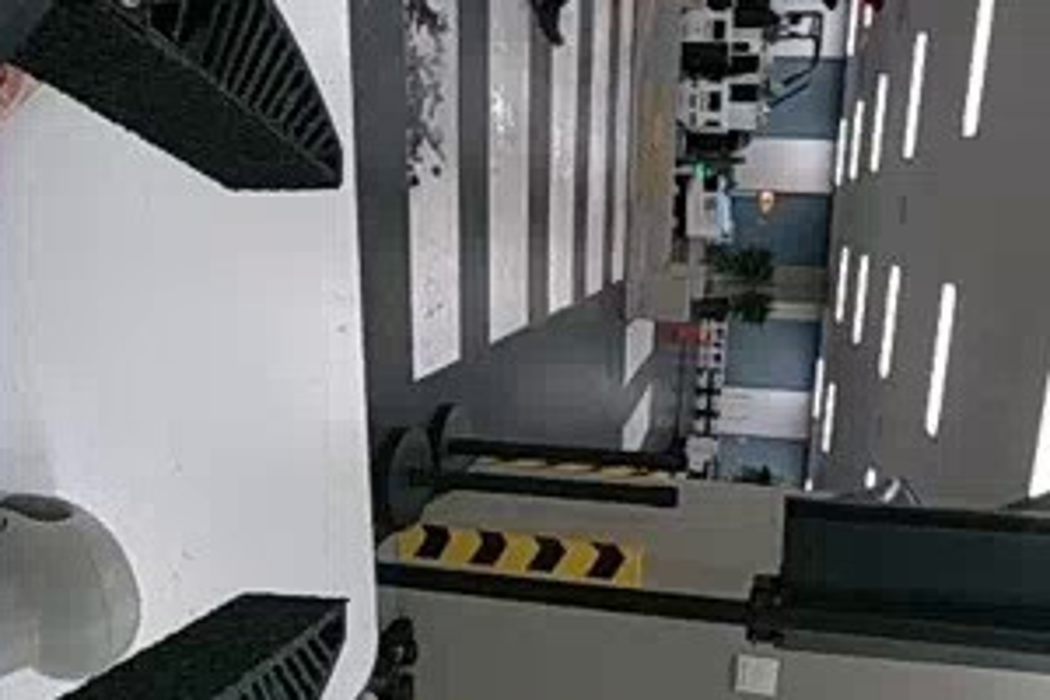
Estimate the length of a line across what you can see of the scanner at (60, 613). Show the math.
Actual span ≈ 7.0 cm
Endpoints: (58, 680), (66, 502)
Span in pixels = sqrt((66 - 58)^2 + (680 - 502)^2) = 178 px
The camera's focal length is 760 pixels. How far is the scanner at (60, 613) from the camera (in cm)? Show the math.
Depth = focal length * actual span / span in pixels = 760 * 7.0 / 178 = 29.9 cm
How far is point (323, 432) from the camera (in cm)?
57.0
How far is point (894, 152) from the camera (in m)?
8.970
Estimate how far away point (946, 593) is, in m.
1.478
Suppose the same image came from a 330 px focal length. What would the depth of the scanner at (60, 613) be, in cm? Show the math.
Depth = focal length * actual span / span in pixels = 330 * 7.0 / 178 = 13.0 cm
